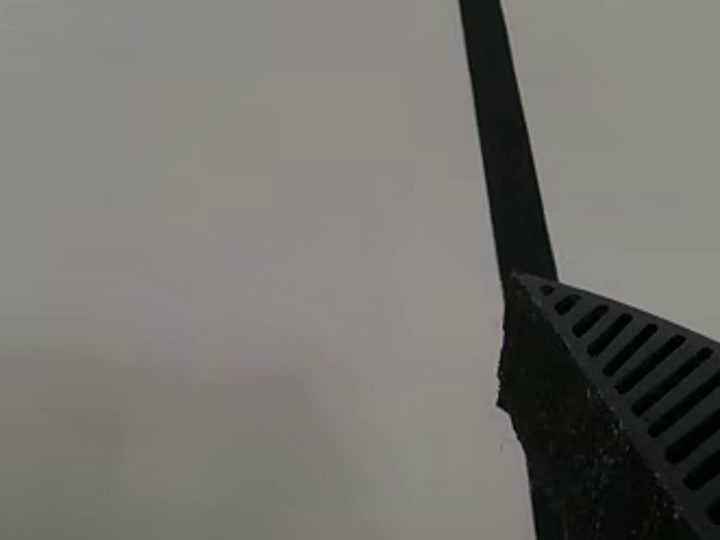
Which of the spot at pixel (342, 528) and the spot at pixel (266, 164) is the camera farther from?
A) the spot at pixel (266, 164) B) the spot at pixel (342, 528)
A)
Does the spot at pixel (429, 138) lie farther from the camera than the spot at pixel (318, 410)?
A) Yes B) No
A)
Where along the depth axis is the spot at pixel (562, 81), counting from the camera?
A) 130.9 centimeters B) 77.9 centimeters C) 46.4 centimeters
C)
